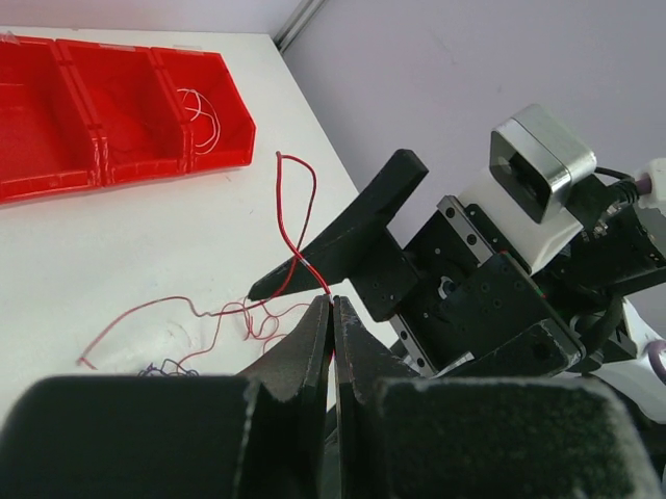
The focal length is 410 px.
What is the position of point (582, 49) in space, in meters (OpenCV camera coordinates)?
(0.376, -0.315, 0.615)

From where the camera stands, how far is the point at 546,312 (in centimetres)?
19.1

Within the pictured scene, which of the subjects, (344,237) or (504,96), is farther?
(504,96)

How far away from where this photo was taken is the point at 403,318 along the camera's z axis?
267mm

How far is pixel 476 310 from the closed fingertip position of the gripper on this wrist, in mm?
102

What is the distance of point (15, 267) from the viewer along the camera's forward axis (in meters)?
0.457

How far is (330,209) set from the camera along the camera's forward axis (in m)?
0.820

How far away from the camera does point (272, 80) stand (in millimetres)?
838

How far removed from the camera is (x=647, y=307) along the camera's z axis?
2.232 ft

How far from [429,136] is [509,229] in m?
0.641

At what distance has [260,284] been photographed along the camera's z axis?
23.5 centimetres

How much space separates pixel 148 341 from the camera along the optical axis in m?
0.521

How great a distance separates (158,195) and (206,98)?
0.209m

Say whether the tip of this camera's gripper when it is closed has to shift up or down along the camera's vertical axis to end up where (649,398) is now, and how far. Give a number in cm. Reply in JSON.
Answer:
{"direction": "down", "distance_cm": 11.4}

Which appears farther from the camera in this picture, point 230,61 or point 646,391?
point 230,61

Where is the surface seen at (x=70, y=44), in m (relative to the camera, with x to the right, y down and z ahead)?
(-0.330, -0.263, 0.502)

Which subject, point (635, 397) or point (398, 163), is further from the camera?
point (635, 397)

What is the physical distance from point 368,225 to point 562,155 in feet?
0.351

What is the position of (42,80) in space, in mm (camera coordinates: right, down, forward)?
(-371, -222, 510)

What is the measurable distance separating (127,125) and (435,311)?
21.69 inches

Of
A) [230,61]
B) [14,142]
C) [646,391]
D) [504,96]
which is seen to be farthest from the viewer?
[230,61]

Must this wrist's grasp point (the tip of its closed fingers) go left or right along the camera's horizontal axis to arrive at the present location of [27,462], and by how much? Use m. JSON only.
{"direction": "left", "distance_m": 0.021}

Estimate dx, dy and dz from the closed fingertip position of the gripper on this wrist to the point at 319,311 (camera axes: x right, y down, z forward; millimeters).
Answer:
(-3, -1, -28)

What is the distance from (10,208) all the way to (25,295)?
10.7 cm

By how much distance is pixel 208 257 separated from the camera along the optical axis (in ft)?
2.016

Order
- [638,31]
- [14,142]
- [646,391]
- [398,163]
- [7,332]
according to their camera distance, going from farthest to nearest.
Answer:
[638,31] > [14,142] > [7,332] > [646,391] > [398,163]

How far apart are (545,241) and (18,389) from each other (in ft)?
1.680
